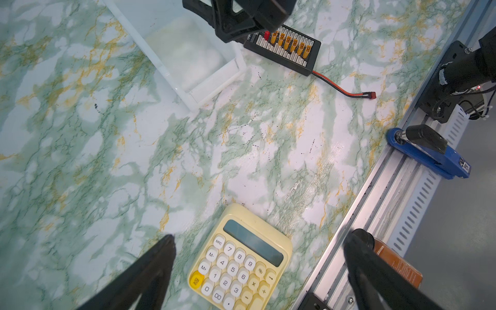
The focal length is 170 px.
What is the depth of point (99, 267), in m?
0.259
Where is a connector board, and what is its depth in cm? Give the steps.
Position in the image: (286, 46)
Opposite edges: (275, 62), (291, 28)
Size in the image = √((291 − 275)² + (62 − 28)²) = 38 px
Real size ≈ 7.1 cm
Distance from the camera = focal length × real size ÷ size in the image = 170 × 7.1 ÷ 38 = 31.8 cm
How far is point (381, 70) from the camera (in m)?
0.380
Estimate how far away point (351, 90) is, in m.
0.362
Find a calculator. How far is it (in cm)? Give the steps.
Position in the image: (241, 261)
Opposite edges: (205, 242), (277, 283)
Size in the image = √((277 − 205)² + (283 − 242)²) = 83 px
Real size ≈ 12.3 cm
Distance from the camera = focal length × real size ÷ size in the image = 170 × 12.3 ÷ 83 = 25.2 cm
